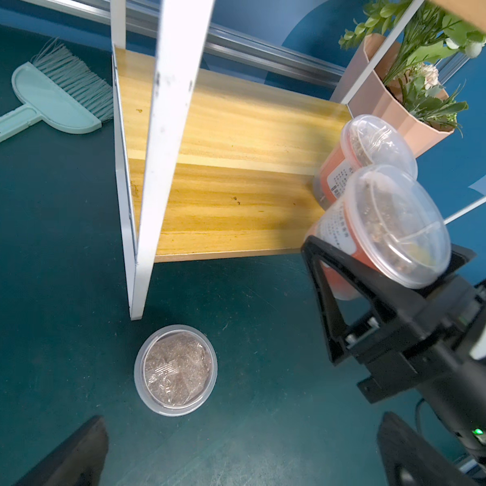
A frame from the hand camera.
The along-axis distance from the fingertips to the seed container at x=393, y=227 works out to 90 millimeters.
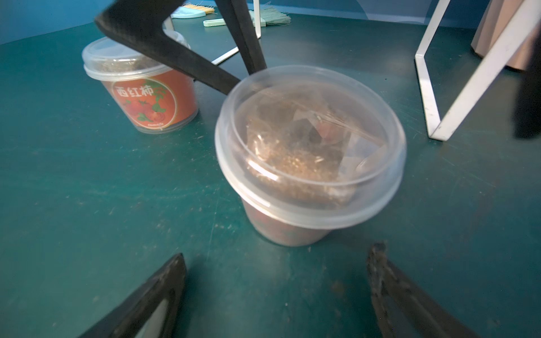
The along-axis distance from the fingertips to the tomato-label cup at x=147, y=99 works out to 97 millimeters.
